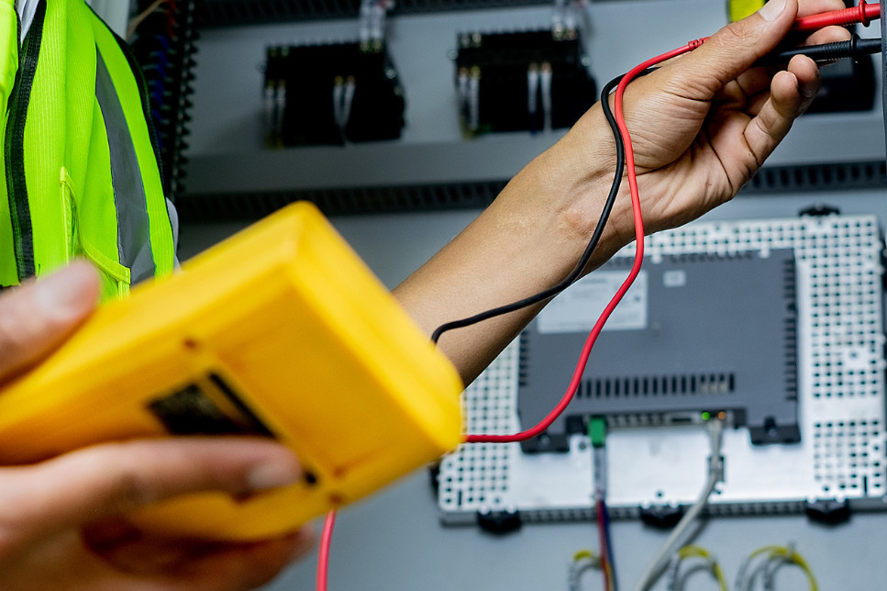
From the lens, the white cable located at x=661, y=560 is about 45.6 inches away.
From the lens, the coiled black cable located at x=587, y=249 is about 35.5 inches away.
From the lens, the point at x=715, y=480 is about 45.7 inches away.
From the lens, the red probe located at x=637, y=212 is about 35.0 inches away.
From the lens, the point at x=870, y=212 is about 49.3 inches away.
